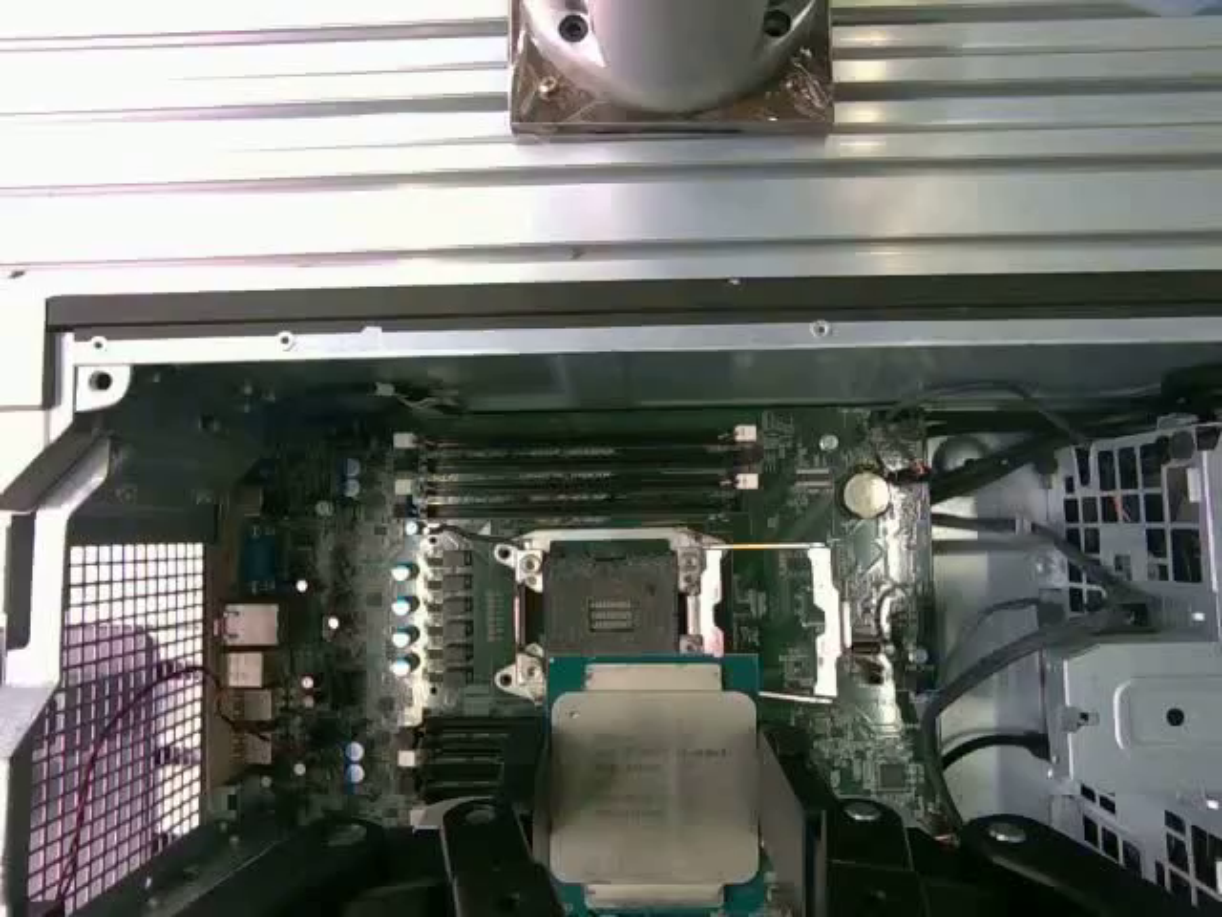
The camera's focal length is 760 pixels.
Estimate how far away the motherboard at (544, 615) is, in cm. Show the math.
Physical size ≈ 30.3 cm
Edge pixels: (215, 613), (929, 619)
Apparent size = √((929 - 215)² + (619 - 613)²) = 714 px
Depth = focal length · physical size / apparent size = 760 · 30.3 / 714 = 32.3 cm
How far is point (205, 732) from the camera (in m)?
0.301
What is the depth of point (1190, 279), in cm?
19.1
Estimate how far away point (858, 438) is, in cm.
33.8
